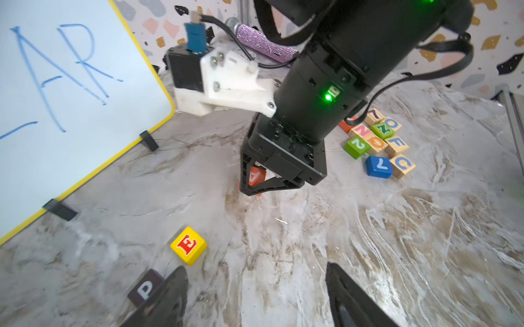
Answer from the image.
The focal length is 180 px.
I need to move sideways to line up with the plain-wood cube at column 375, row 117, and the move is 8.8 inches to the right.
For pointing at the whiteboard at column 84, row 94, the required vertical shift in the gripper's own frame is up.
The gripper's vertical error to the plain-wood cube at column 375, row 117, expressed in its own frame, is 0.5 inches up.
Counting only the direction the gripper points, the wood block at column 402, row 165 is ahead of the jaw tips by 7.9 inches.
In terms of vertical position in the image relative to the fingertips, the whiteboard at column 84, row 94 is further up.
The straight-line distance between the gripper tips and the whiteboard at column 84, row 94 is 12.0 inches.
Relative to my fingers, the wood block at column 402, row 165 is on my right.
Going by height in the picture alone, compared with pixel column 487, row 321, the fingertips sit higher.
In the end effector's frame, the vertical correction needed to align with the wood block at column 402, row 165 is 1.4 inches down.
